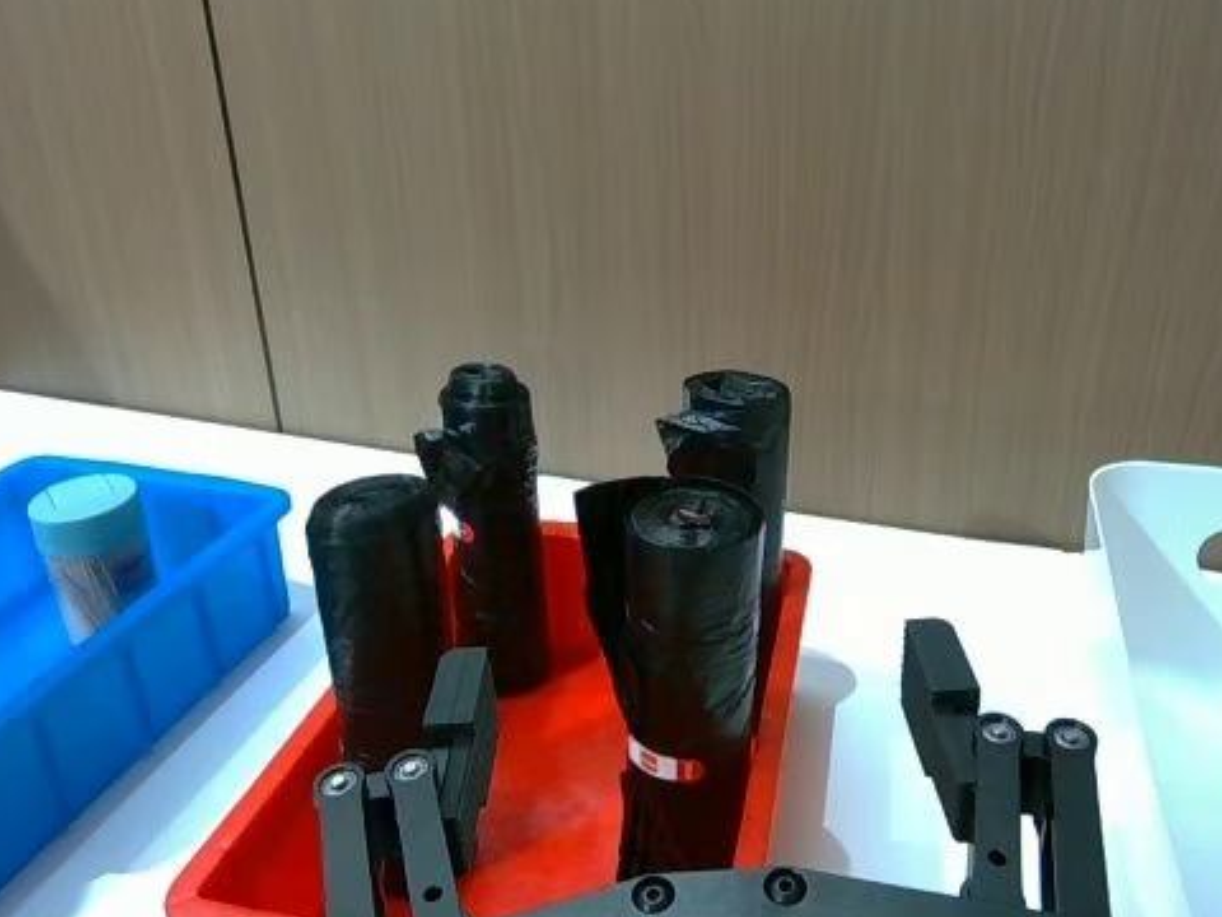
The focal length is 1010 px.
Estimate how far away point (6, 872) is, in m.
0.386
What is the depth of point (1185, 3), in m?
0.486
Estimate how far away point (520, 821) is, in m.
0.415
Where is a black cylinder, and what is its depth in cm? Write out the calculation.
Location: (370, 528)
Edges: (323, 628), (443, 616)
Apparent span = √((443 − 323)² + (628 − 616)²) = 121 px
Physical span ≈ 4.0 cm
Distance from the camera = focal length × physical span ÷ apparent span = 1010 × 4.0 ÷ 121 = 33.4 cm
